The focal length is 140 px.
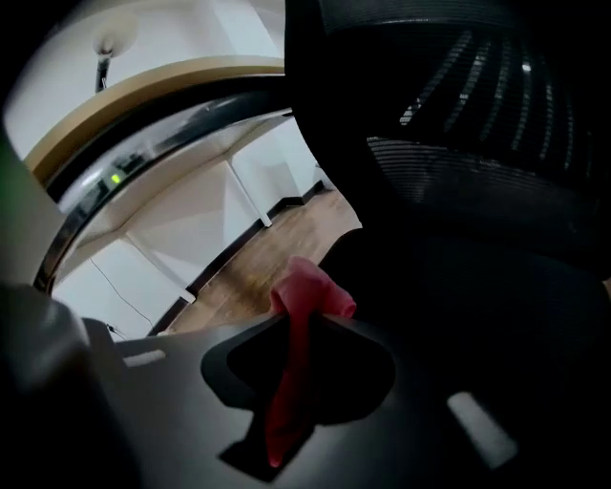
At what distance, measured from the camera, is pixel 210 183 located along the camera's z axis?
925mm

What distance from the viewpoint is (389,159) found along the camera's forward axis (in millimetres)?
109

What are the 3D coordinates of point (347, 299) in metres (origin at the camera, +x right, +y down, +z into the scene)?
(0.036, 0.046, 0.109)

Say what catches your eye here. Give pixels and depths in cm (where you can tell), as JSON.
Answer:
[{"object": "cloth", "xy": [308, 295], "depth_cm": 10.7}, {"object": "dark seat", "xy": [476, 315]}]

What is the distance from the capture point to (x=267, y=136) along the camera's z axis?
39.29 inches

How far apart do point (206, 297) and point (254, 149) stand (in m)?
1.247

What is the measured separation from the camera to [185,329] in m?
0.756

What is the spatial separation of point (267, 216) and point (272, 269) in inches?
24.37

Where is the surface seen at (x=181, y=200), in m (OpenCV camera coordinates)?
(-0.837, -0.294, 0.808)

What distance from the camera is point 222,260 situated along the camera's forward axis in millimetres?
1119

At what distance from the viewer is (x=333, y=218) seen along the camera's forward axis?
1088mm

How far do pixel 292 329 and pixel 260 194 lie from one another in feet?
4.367

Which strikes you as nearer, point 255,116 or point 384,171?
point 255,116

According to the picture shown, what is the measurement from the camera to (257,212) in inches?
49.81

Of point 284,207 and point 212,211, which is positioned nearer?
point 212,211

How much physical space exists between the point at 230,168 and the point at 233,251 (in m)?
0.687

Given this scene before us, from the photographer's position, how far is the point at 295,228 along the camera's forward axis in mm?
1157
